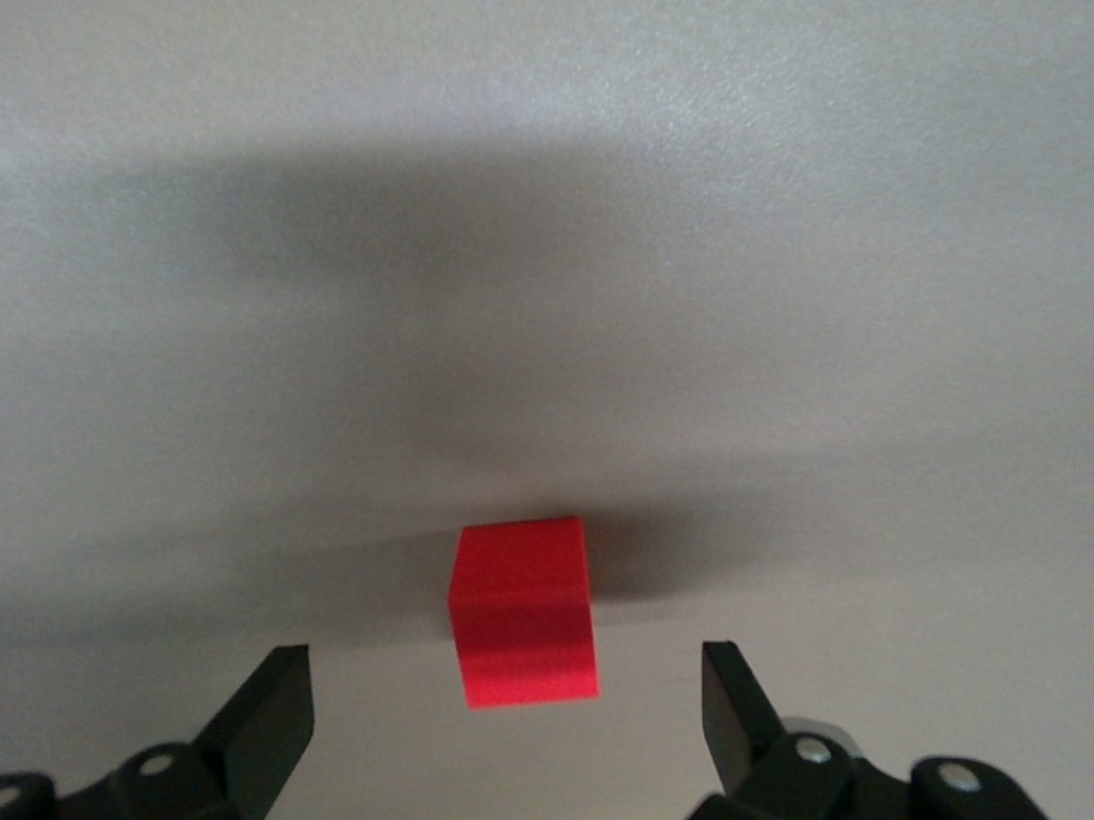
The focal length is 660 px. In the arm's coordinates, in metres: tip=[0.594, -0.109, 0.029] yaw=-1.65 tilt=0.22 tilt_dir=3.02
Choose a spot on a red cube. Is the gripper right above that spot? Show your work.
Red cube: at (518, 593)
Spot straight below the gripper: (508, 640)
Gap right in the picture: about 0.003 m
Gap up in the picture: about 0.013 m
Picture right, in the arm's axes = (cos(yaw), sin(yaw)) = (cos(-1.65), sin(-1.65)) = (-0.079, -0.997)
Picture up, in the arm's axes = (-sin(yaw), cos(yaw)) = (0.997, -0.079)
Move = gap right * picture right + gap up * picture up = 0.003 * (-0.079, -0.997) + 0.013 * (0.997, -0.079) = (0.013, -0.004) m
Goal = tip + move = (0.594, -0.109) + (0.013, -0.004) = (0.607, -0.113) m
Distance to move = sqrt(0.013^2 + (-0.004)^2) = 0.014 m
Lined up (within 0.02 m)? 0.014 < 0.02, so yes
